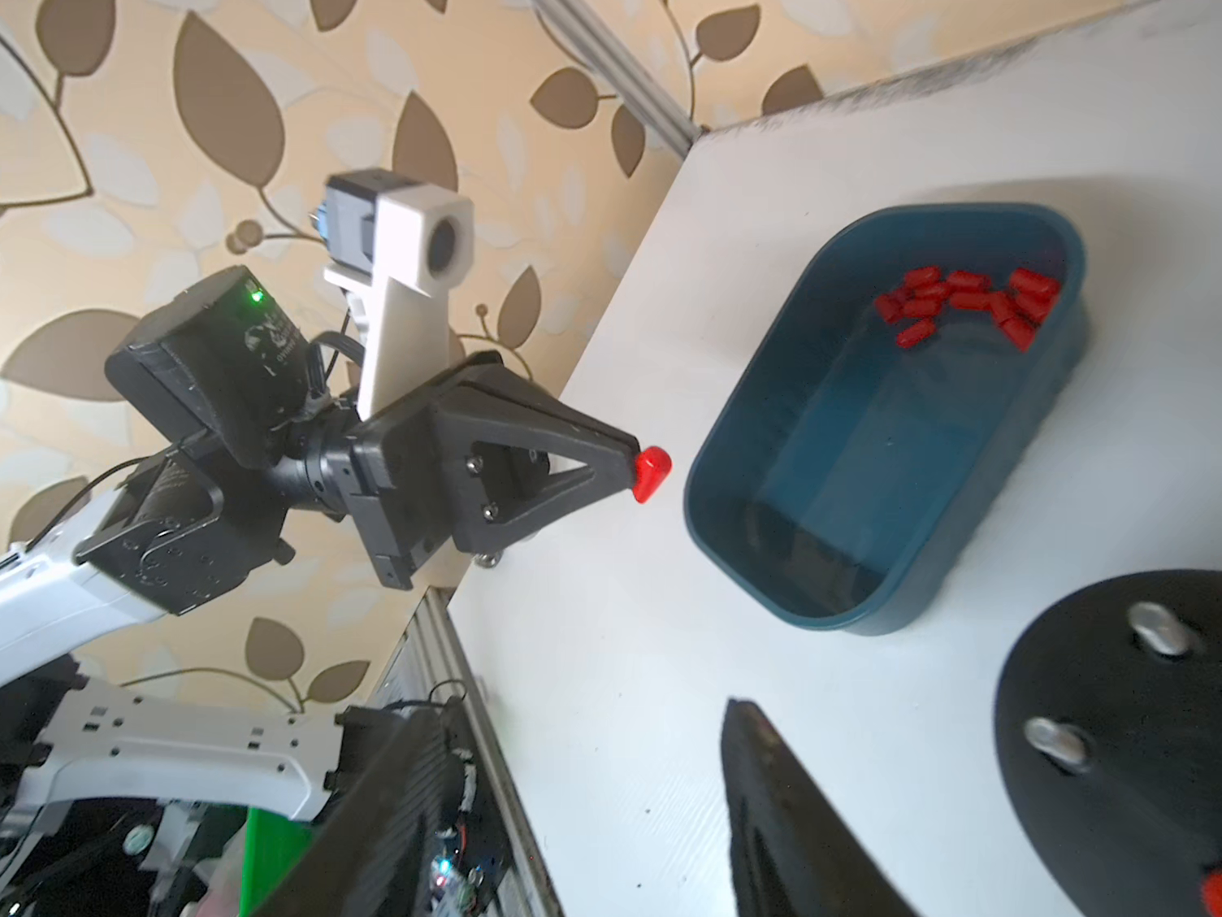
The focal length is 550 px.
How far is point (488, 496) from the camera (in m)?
0.247
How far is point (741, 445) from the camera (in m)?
0.407
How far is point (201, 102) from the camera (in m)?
0.594
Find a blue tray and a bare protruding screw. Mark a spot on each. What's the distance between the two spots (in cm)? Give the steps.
Blue tray: pixel (861, 450), depth ≈ 37.7 cm
Bare protruding screw: pixel (1164, 633), depth ≈ 15.3 cm
Offset in the image plane ≈ 5.2 cm
Depth offset = 37.7 - 15.3 = 22.4 cm
Distance = sqrt(offset in the image plane^2 + depth offset^2) = sqrt(5.2^2 + 22.4^2) = 23.0 cm
